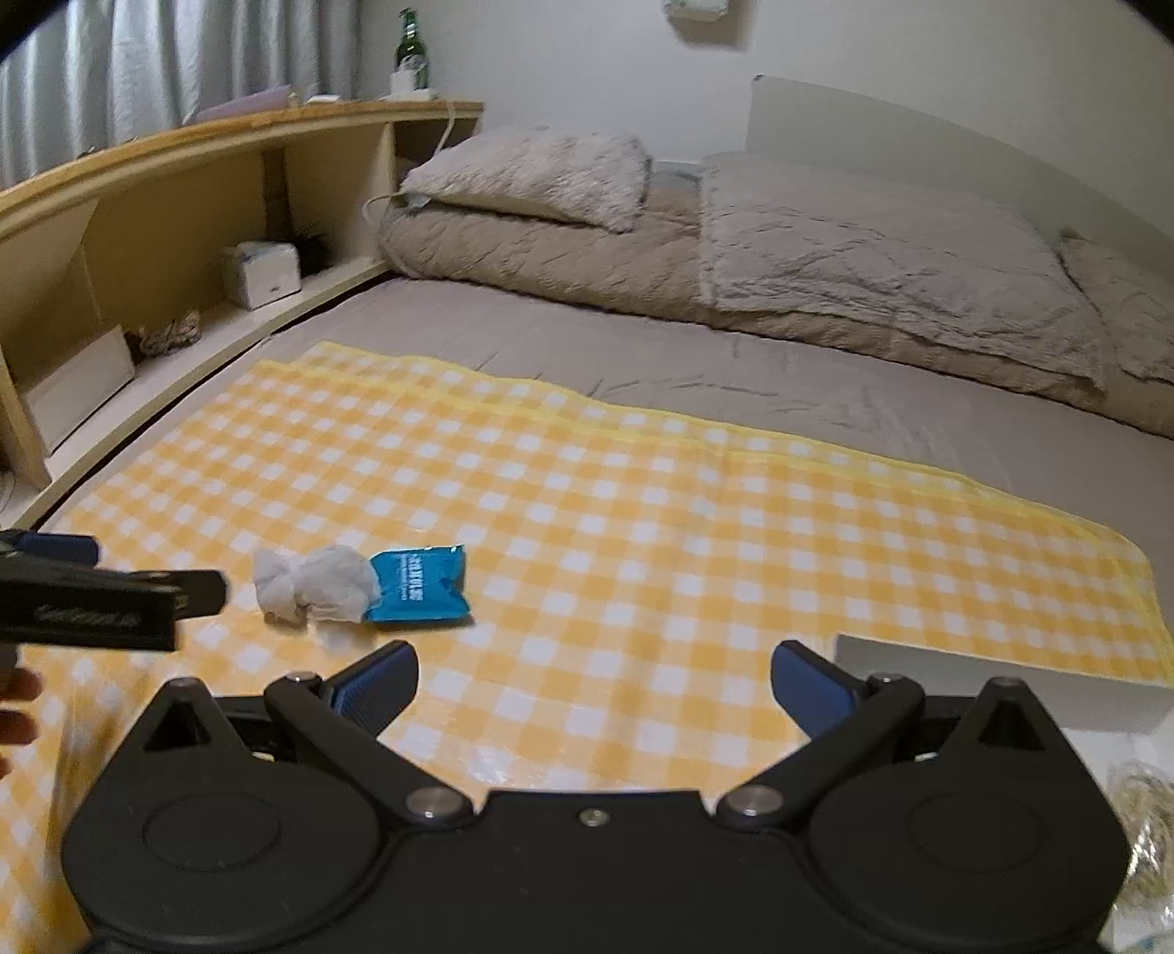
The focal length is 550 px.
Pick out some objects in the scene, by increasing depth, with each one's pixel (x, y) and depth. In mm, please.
1. crumpled white tissue: [334, 583]; 290 mm
2. blue plastic packet: [425, 584]; 319 mm
3. yellow checkered tablecloth: [635, 577]; 358 mm
4. small white box: [255, 274]; 613 mm
5. fluffy pillow: [960, 271]; 639 mm
6. beige quilted blanket: [651, 269]; 709 mm
7. fluffy pillow: [593, 179]; 722 mm

